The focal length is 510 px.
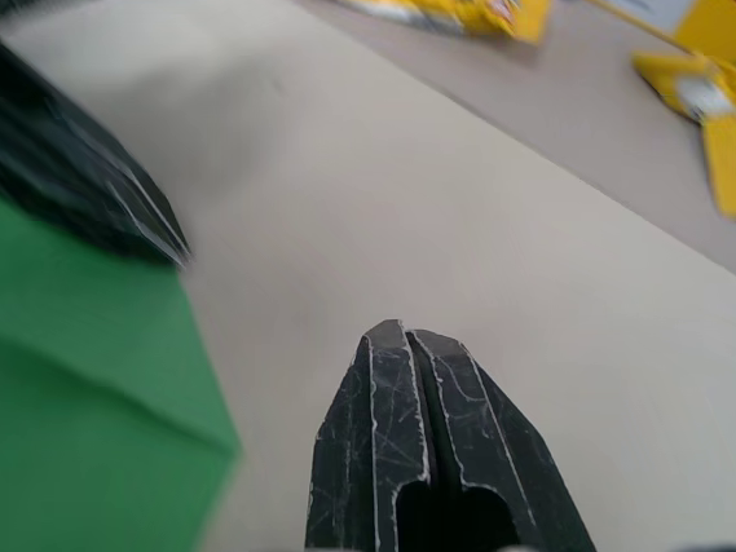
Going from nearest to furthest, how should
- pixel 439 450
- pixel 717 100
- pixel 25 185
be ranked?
pixel 439 450
pixel 25 185
pixel 717 100

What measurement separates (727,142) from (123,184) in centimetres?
29.0

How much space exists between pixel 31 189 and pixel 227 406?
7.6cm

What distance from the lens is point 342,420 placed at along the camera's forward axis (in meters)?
0.068

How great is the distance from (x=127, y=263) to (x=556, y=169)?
0.610 ft

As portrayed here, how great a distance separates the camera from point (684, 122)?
0.972ft

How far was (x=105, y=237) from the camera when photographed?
0.140 meters

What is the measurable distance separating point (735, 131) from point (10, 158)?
0.322 m

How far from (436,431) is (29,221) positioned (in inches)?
5.68

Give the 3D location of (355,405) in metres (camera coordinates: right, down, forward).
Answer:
(-0.002, 0.018, 0.070)

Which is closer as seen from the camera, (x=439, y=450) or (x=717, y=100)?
(x=439, y=450)

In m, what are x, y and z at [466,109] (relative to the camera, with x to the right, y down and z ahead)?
(0.049, -0.084, 0.252)

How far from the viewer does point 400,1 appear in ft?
0.900

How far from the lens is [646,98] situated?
0.994ft

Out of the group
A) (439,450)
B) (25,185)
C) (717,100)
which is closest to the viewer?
(439,450)

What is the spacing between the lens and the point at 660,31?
33.5cm

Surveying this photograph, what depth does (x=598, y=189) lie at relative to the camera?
0.774 ft

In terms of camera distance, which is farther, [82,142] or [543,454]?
[82,142]

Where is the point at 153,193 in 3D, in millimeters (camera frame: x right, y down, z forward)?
(-62, -24, 146)

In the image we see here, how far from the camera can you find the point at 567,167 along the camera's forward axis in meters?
0.240

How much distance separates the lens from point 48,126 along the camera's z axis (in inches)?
5.17

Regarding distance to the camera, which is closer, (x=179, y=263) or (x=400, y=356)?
(x=400, y=356)

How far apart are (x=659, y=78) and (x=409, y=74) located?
0.160m
